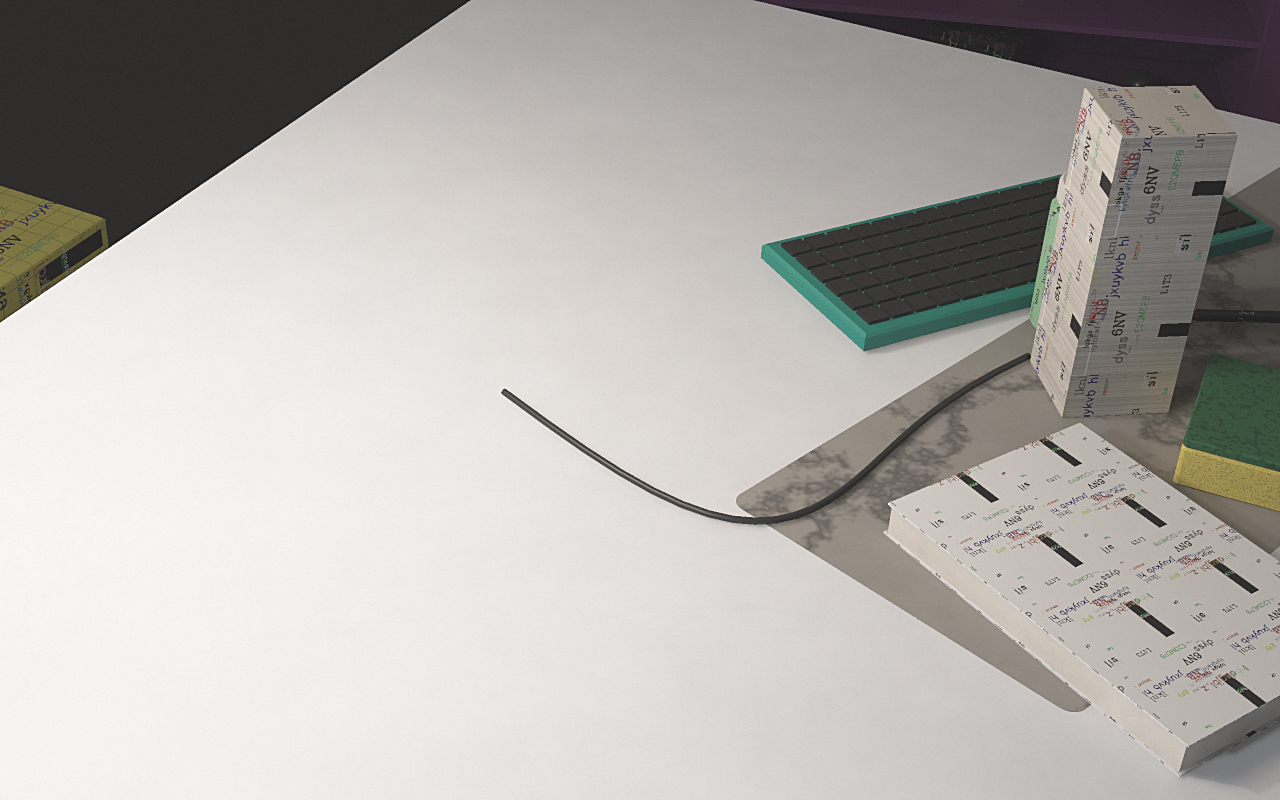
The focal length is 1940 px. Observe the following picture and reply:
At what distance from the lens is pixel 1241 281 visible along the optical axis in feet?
4.500

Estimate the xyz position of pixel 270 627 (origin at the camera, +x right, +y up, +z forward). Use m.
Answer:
(-0.195, -0.120, 1.024)

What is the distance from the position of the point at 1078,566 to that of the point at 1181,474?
136 mm

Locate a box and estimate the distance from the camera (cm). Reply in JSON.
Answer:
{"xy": [1130, 248], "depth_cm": 115.3}

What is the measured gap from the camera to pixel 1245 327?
1321 millimetres

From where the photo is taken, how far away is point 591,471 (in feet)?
3.776

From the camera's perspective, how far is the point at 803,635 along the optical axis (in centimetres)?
104.0

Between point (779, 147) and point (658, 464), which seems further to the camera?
point (779, 147)

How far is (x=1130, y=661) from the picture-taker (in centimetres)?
100.3

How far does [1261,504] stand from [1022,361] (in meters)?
0.188

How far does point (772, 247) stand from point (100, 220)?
1.108 metres

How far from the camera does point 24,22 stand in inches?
148.49

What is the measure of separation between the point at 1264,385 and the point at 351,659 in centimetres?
58.8

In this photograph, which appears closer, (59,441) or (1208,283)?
(59,441)

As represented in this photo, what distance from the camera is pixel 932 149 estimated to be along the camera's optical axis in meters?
1.516

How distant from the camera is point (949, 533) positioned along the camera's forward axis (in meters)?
1.083

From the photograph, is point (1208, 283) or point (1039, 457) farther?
point (1208, 283)

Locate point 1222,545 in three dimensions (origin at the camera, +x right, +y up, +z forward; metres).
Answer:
(0.327, -0.082, 1.087)
